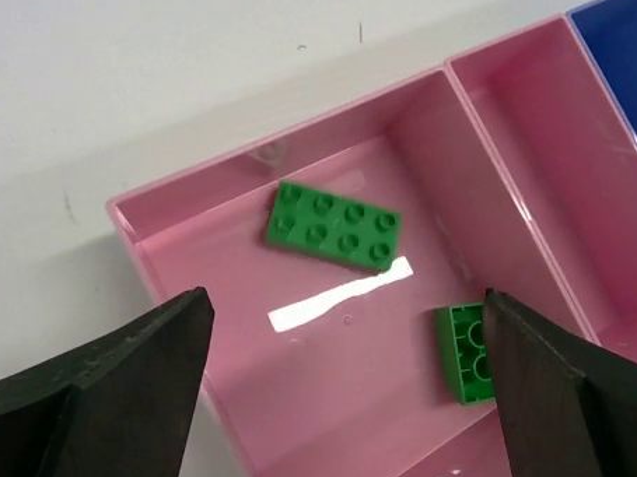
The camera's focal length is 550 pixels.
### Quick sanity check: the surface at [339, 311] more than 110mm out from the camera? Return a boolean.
true

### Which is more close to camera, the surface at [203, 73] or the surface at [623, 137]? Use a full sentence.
The surface at [203, 73] and the surface at [623, 137] differ in depth, and the closer of them is the surface at [623, 137].

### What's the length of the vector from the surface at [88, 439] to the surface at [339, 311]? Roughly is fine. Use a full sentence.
The 3D distance between the surface at [88, 439] and the surface at [339, 311] comes to 189mm.

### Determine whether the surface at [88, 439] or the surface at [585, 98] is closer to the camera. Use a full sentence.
Of the surface at [88, 439] and the surface at [585, 98], the lower depth value goes to the surface at [88, 439].

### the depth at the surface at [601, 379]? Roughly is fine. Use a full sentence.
The scene depth at the surface at [601, 379] is 81mm.

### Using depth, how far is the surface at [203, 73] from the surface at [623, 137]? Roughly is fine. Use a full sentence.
The actual distance between the surface at [203, 73] and the surface at [623, 137] is close to 211mm.

